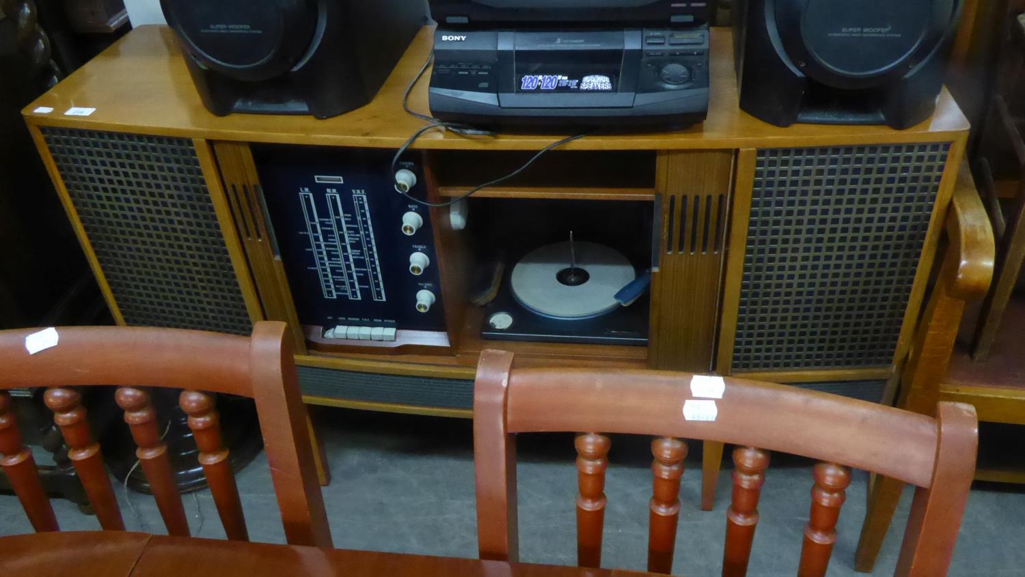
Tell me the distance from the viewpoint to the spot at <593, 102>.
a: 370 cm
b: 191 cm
b
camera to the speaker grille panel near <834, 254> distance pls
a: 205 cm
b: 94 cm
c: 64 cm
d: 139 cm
a
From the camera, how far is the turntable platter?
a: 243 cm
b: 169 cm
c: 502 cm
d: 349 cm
a
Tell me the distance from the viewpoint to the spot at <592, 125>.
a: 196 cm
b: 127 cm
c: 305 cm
a
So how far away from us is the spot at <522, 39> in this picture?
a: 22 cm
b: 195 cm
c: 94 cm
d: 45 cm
b
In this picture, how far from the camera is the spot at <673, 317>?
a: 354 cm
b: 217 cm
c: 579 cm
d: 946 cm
b
